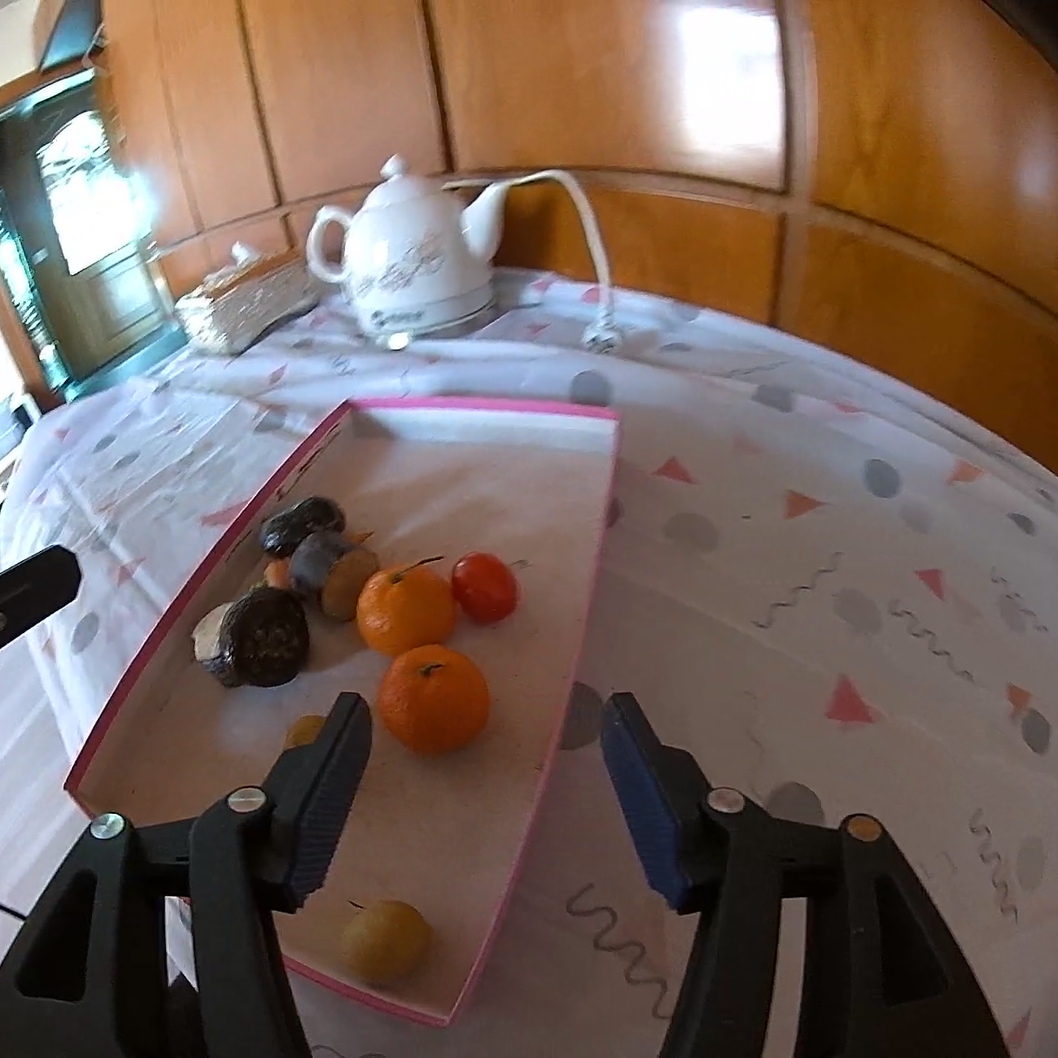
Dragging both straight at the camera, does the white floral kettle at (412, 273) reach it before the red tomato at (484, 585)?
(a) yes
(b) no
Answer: (b)
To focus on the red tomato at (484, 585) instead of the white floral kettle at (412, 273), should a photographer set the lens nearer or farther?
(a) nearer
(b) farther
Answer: (a)
